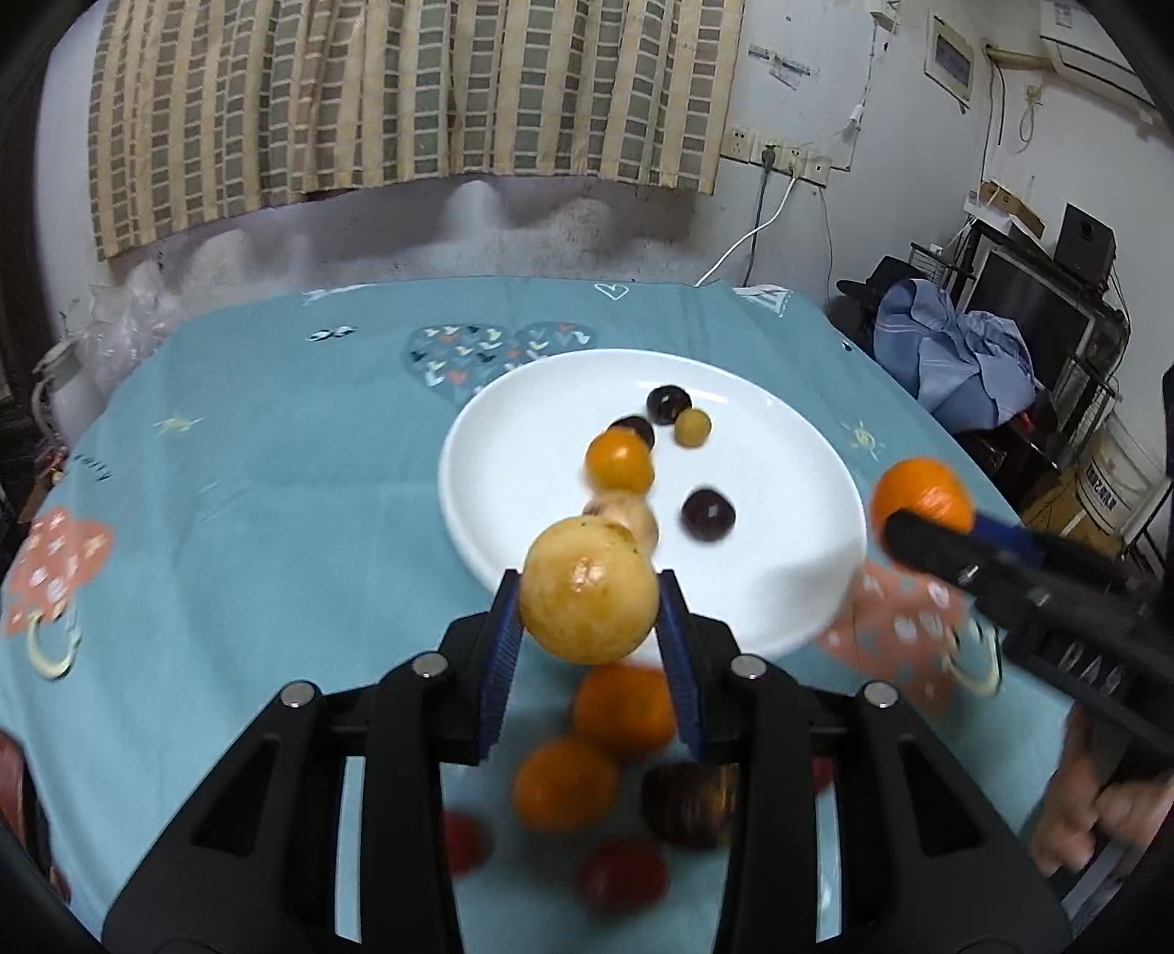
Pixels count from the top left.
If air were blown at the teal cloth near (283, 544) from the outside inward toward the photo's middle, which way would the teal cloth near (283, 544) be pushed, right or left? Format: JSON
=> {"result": "right"}
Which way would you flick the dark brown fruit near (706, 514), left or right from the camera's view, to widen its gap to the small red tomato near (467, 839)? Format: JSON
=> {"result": "right"}
